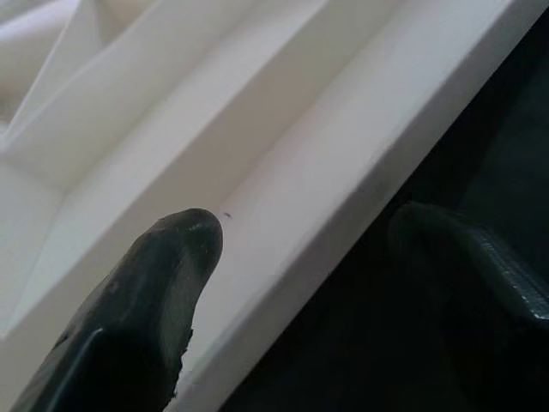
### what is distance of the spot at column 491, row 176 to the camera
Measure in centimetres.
I'd say 13.5 cm.

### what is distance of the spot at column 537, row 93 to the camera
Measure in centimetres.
I'd say 14.3 cm.

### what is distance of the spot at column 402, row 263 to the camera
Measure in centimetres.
I'd say 9.8 cm.

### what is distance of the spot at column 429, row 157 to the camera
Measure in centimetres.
I'd say 14.1 cm.

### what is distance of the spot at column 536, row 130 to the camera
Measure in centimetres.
I'd say 13.7 cm.

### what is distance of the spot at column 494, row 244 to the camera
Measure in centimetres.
I'd say 6.7 cm.

